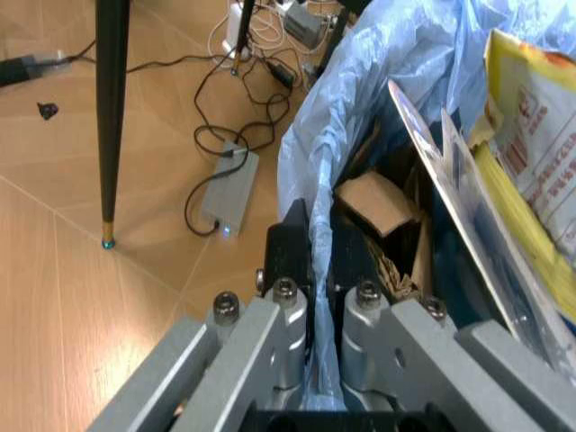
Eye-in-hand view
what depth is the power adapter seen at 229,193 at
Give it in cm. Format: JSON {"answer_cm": 97.8}
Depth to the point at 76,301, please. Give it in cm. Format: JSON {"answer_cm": 73.8}
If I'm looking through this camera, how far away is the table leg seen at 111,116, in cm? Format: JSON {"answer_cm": 53.8}
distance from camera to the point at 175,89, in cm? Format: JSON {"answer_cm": 113.5}
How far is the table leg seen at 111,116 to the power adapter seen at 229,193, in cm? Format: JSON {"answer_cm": 46.8}
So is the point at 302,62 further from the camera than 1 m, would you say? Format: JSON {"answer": true}
